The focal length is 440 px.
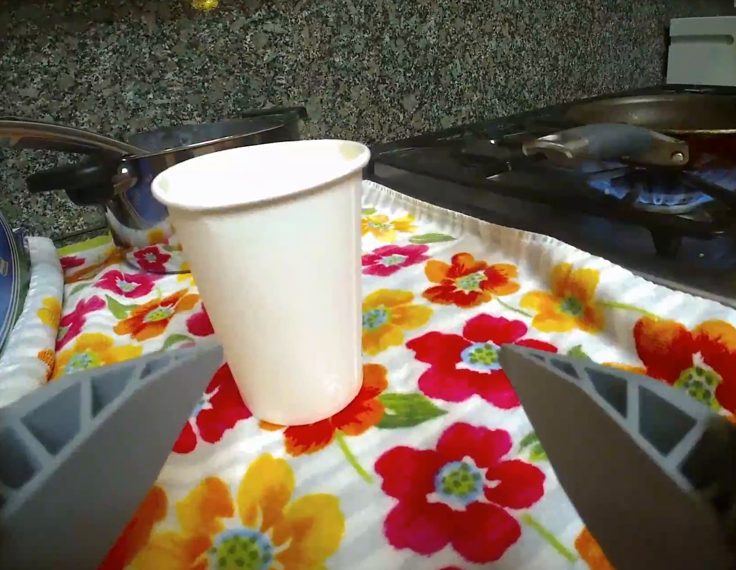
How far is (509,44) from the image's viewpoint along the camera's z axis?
29.31 inches

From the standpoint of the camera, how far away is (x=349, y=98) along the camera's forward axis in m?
0.637

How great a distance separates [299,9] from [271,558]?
63.4 cm

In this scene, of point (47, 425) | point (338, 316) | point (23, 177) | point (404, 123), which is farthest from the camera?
point (404, 123)

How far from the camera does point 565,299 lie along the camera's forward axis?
242mm

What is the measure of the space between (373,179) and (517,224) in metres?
0.233

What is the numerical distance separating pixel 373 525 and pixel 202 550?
5.7 cm

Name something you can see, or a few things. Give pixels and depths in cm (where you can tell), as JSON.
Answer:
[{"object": "floral towel", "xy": [457, 475], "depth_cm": 15.6}, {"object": "water cup", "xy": [276, 283]}]

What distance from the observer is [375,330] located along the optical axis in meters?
0.247

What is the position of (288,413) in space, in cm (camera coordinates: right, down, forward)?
(-3.3, 5.4, 18.4)

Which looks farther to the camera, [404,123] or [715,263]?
[404,123]

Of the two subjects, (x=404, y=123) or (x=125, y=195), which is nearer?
(x=125, y=195)

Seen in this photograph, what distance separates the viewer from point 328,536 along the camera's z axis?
0.141 metres

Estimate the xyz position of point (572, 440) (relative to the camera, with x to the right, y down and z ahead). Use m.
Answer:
(0.040, 0.031, 0.085)

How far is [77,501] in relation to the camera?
0.067 metres

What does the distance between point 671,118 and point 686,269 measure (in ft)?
0.990

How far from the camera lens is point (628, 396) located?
7.8cm

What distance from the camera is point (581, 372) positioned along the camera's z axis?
8.8 cm
